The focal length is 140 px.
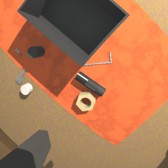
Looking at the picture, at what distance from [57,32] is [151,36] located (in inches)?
8.10

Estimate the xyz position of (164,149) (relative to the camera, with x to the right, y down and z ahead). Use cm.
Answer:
(24.8, 21.4, 34.2)

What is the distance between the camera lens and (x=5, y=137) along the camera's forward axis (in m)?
1.28

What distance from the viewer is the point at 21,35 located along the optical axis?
11.44 inches

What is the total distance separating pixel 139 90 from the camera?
297mm

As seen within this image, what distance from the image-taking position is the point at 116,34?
10.59 inches

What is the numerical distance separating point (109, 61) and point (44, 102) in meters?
0.19

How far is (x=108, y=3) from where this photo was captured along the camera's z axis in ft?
0.64

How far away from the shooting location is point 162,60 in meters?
0.27

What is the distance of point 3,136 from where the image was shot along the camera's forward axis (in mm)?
1277

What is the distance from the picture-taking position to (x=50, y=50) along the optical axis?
0.964 feet

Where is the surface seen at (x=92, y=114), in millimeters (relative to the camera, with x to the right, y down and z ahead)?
(20, 74, 326)
